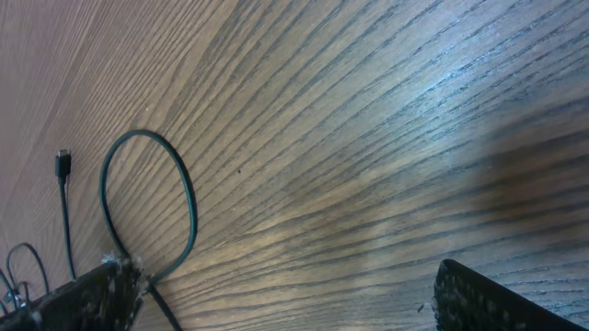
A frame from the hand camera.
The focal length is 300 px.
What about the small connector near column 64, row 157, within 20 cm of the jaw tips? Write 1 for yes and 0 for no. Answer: 0
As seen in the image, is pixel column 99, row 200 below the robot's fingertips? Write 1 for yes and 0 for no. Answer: 0
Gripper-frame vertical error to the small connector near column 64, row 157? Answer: down by 5.0 cm
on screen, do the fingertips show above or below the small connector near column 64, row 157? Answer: below
